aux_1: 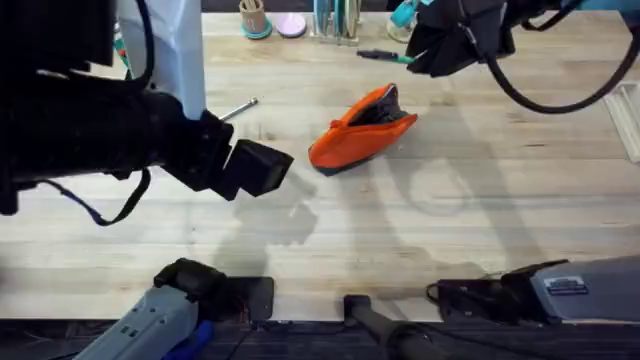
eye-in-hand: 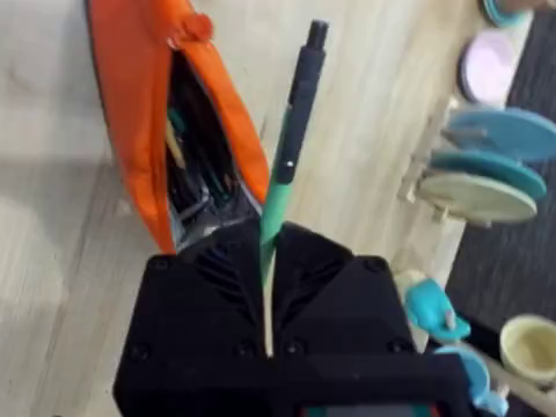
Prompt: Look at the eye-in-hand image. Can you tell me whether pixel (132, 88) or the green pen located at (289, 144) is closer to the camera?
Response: green pen located at (289, 144)

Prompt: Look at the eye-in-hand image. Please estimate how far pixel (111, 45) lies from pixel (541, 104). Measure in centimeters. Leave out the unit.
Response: 190.6

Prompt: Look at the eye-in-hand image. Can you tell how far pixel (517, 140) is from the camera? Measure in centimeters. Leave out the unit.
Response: 43.7

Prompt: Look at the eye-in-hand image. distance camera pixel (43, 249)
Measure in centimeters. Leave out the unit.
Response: 34.3

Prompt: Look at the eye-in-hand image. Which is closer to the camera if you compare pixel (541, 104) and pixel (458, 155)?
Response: pixel (458, 155)

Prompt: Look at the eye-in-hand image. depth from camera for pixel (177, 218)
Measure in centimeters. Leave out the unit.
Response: 35.3

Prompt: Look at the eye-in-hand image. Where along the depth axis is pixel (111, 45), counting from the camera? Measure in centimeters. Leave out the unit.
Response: 28.9

